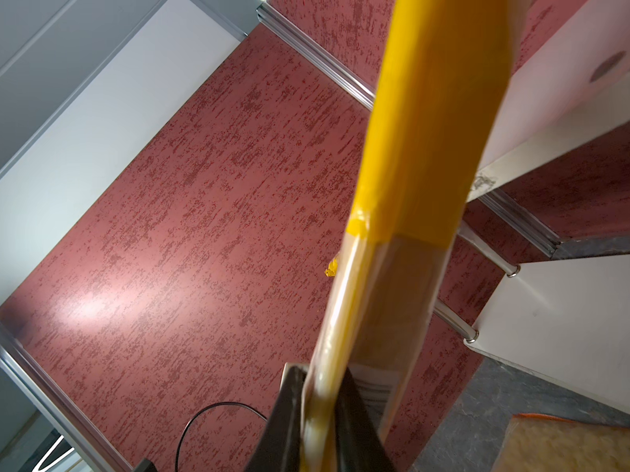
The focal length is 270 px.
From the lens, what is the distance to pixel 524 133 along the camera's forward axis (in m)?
0.140

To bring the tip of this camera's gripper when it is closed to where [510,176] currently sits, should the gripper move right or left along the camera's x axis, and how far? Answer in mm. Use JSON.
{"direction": "right", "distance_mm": 116}

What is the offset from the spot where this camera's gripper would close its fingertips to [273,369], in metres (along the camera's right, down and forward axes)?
(-0.096, 0.247, 0.542)

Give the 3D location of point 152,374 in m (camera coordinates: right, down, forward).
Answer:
(-0.387, 0.308, 0.640)

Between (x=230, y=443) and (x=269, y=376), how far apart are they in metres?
0.162

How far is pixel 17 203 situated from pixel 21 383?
1.377 feet

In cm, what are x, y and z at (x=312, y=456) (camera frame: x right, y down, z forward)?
(-0.1, 5.9, 7.8)

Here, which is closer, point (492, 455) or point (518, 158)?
point (518, 158)

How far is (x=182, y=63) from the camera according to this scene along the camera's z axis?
0.736 m

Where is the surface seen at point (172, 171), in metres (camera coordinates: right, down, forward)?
(-0.373, -0.159, 0.693)

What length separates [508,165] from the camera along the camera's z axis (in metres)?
0.150

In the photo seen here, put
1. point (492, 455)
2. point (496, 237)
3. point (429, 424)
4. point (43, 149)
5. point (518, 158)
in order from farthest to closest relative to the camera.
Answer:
point (43, 149), point (496, 237), point (429, 424), point (492, 455), point (518, 158)

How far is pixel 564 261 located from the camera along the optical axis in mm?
461

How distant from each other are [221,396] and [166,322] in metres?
0.210

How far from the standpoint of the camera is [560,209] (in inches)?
22.52

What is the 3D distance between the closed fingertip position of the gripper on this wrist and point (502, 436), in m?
0.517

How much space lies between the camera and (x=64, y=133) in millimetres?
716

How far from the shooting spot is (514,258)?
0.663 meters

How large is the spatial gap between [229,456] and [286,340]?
27.1cm

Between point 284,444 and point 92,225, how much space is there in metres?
0.838

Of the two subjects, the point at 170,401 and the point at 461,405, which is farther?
the point at 170,401

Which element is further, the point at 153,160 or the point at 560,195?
the point at 153,160

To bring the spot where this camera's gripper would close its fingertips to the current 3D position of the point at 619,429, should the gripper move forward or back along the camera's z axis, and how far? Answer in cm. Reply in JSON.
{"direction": "forward", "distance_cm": 20.0}

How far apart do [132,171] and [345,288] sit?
807 mm

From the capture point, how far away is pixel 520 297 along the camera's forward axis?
497 millimetres

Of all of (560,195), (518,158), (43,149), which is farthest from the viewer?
(43,149)

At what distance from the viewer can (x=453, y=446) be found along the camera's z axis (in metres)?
0.498
